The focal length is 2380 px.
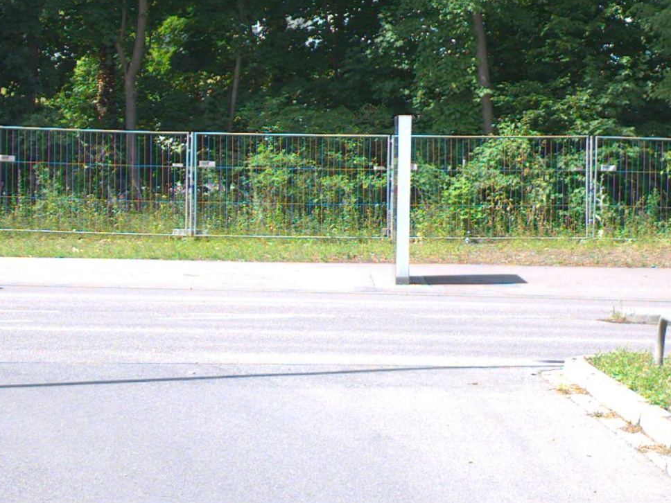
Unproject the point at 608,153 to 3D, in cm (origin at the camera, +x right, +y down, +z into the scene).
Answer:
(492, -176, 4278)

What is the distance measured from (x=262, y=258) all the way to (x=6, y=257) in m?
8.17

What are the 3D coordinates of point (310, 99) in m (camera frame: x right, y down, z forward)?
(-0.47, -2.91, 45.74)

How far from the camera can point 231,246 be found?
39.6m

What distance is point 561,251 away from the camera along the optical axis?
39.6m

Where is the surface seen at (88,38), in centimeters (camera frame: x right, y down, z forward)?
(-494, -424, 4746)

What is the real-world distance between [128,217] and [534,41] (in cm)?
819

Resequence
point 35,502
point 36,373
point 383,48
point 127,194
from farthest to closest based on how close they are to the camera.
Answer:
point 383,48 > point 127,194 > point 36,373 > point 35,502

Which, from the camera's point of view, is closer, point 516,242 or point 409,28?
point 516,242

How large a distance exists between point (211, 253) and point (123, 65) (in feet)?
38.3

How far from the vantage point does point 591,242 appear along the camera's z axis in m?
41.0

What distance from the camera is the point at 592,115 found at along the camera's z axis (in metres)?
43.1

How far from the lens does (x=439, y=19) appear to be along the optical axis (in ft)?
143

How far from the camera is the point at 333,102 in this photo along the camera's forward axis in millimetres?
46004

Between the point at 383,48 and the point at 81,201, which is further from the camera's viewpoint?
the point at 383,48

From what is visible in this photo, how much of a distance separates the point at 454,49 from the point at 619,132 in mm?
3453

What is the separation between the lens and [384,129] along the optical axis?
44.0 meters

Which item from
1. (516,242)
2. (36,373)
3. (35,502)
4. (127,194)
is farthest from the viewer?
(127,194)

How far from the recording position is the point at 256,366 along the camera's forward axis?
16.8 meters

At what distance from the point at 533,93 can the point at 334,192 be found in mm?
4097

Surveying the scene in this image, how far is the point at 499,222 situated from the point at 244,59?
10.1m

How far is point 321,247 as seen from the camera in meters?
40.3

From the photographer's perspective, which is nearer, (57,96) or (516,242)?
(516,242)
